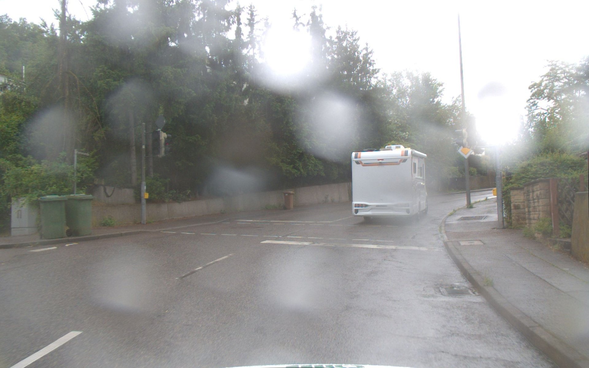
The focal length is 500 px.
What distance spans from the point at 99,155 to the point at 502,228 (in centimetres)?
1449

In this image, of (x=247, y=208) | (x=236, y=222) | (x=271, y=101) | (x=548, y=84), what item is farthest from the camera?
(x=548, y=84)

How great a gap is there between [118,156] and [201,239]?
27.8 feet

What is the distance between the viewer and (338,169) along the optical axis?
106 feet

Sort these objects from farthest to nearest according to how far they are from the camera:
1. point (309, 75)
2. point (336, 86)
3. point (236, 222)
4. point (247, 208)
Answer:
point (336, 86) > point (309, 75) > point (247, 208) > point (236, 222)

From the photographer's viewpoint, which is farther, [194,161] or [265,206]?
[265,206]

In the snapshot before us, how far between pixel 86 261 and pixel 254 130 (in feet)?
47.0

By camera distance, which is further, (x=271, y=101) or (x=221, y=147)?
(x=271, y=101)

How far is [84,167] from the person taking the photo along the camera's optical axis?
1495 centimetres

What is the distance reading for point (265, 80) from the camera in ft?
92.5

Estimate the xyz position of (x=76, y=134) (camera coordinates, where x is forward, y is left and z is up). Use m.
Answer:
(17.12, 7.69, 1.53)

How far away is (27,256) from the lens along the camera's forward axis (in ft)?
33.9

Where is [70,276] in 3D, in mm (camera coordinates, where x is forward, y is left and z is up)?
(8072, 3728, -1480)

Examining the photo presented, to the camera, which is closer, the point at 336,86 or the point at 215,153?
the point at 215,153

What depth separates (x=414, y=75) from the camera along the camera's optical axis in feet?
170

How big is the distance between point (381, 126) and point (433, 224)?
866 inches

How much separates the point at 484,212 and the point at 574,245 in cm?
1154

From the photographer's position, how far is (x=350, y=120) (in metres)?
34.1

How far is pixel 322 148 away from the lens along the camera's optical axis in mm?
31133

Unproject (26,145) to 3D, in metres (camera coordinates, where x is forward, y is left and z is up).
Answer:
(17.99, 9.90, 1.24)

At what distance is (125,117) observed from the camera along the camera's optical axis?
17.8m

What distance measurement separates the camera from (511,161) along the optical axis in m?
17.5

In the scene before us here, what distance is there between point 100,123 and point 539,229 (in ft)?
43.8
